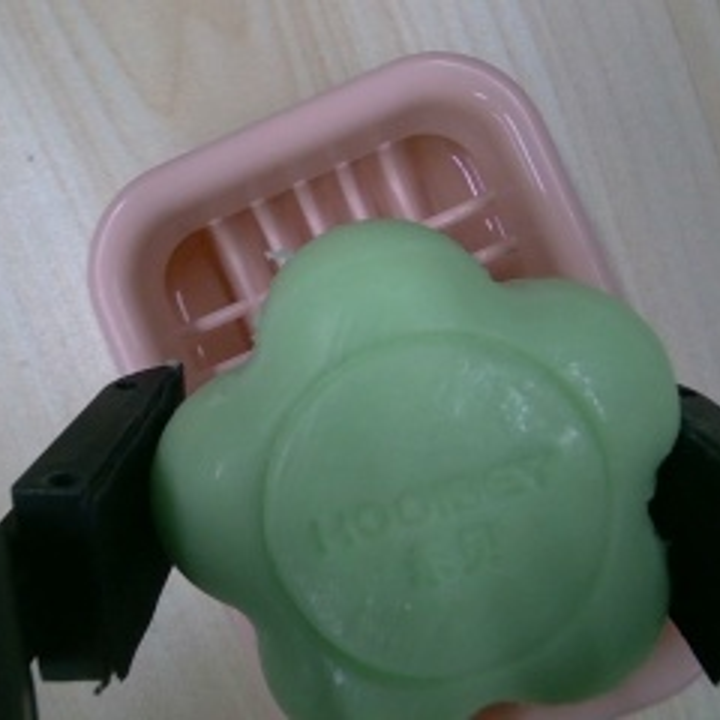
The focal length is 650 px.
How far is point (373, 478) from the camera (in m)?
0.067
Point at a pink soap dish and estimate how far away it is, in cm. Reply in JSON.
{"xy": [421, 145], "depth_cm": 12.6}
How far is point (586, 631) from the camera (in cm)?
7.1
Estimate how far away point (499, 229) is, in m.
0.117
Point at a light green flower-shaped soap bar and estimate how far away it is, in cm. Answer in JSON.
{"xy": [403, 472], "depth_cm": 6.7}
